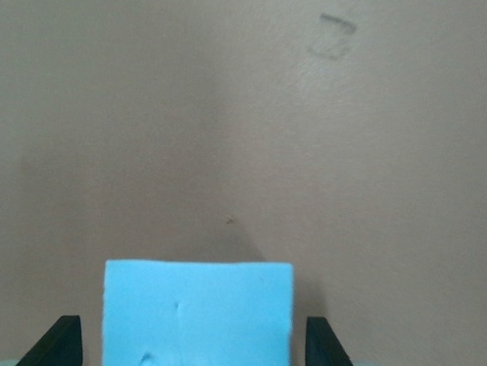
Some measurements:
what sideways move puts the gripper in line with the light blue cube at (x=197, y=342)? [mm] Right 3mm
